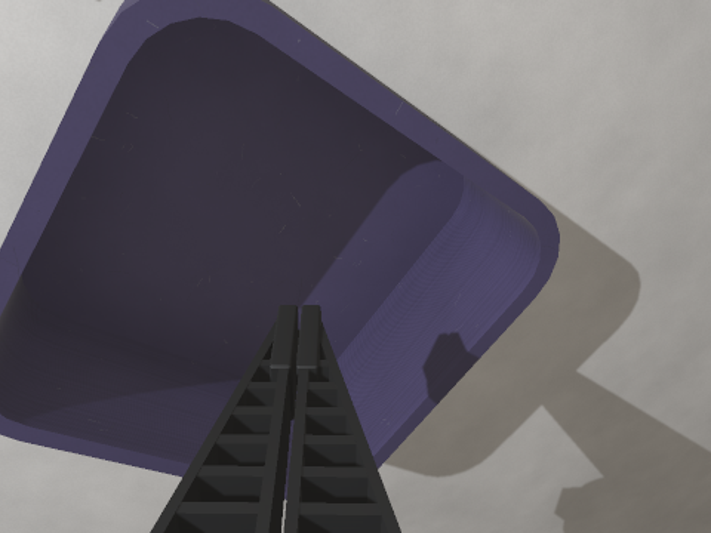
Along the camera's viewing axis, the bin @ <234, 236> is 21.3 cm out.
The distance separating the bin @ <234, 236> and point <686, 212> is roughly 22.1 cm.
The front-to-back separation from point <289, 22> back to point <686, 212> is 15.5 cm.
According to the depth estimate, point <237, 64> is 18.0 cm from the camera.
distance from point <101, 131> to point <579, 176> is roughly 19.7 cm
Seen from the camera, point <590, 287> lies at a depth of 28.9 cm.
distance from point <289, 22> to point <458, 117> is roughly 10.7 cm
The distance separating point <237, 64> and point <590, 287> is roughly 20.9 cm.
